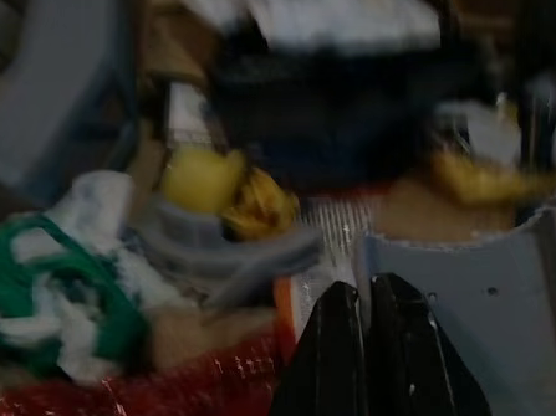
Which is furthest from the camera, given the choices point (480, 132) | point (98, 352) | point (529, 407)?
point (480, 132)

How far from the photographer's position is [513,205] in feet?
0.551

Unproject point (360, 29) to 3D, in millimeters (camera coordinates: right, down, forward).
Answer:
(31, -66, 187)

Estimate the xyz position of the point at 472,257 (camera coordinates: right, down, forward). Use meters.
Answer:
(0.047, 0.012, 0.119)

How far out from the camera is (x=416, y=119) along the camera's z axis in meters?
0.179

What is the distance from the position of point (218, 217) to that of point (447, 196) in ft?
0.256

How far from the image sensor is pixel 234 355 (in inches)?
5.08

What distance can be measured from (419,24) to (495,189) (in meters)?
0.073

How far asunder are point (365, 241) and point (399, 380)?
63 mm

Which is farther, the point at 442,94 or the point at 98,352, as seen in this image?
the point at 442,94

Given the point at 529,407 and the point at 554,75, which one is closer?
the point at 529,407

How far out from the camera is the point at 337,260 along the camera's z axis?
0.154 m

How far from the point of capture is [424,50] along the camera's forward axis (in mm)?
184

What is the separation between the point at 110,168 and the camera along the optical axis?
0.182 meters

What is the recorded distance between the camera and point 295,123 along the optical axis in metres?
0.176

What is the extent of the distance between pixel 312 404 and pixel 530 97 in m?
0.150

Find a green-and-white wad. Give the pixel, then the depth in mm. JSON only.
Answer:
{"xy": [31, 289], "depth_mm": 137}

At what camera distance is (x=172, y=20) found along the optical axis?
8.31 inches
